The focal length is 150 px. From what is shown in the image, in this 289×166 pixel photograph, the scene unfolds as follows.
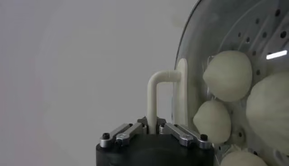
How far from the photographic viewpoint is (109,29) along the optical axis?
54.0 centimetres

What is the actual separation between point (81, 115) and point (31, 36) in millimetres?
338

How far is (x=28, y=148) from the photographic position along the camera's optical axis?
18.88 inches

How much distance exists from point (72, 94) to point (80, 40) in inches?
7.62

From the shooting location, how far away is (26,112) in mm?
490

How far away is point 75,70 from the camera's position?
1.688 ft

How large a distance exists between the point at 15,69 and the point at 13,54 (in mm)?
53

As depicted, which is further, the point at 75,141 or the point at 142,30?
the point at 142,30

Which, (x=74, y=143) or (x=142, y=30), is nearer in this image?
(x=74, y=143)

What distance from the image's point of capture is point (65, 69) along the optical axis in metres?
0.515

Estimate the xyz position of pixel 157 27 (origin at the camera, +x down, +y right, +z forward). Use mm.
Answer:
(-212, 46, 559)

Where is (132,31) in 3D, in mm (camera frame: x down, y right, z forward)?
(-193, -47, 547)

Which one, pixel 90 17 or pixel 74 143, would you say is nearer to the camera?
pixel 74 143

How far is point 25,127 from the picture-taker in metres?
0.485

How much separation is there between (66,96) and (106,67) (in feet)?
0.558

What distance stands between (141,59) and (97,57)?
153mm

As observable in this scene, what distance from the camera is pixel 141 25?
0.554 metres

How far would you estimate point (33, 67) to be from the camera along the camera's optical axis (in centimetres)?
51.0

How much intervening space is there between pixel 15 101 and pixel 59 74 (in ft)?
0.563

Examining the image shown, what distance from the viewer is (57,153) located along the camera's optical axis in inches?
19.25

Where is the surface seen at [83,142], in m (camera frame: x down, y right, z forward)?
(0.193, -0.206, 0.490)
